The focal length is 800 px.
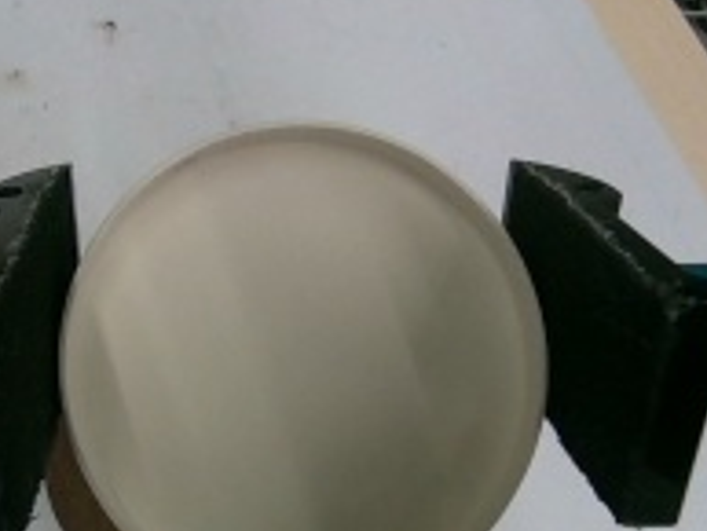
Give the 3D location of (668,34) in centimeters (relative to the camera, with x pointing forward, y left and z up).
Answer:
(46.9, -17.0, 12.7)

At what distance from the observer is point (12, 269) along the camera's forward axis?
82 millimetres

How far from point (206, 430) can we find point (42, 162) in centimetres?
26.6

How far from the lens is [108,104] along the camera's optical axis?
0.342m

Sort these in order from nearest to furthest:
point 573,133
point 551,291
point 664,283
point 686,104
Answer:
point 664,283, point 551,291, point 573,133, point 686,104

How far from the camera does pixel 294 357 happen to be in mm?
96

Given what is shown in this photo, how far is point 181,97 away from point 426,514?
293 mm

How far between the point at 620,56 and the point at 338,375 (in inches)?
15.80

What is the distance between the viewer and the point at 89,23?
353mm

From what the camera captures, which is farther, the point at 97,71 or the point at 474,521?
the point at 97,71

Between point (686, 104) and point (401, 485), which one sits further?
point (686, 104)

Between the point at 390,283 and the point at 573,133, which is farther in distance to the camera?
the point at 573,133

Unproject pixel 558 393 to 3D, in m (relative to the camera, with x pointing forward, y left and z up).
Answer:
(0.105, -0.025, -0.016)

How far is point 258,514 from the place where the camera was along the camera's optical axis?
3.67 inches

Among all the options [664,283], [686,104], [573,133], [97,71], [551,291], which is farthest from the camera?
[686,104]

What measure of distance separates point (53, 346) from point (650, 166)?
37.1cm

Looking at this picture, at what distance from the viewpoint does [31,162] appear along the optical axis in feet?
1.060

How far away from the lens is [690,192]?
41.6cm

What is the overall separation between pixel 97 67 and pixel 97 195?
0.063 metres

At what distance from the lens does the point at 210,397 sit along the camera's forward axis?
0.094m

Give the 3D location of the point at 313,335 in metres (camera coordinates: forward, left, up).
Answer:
(0.096, 0.005, -0.008)

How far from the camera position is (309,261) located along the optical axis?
0.316ft
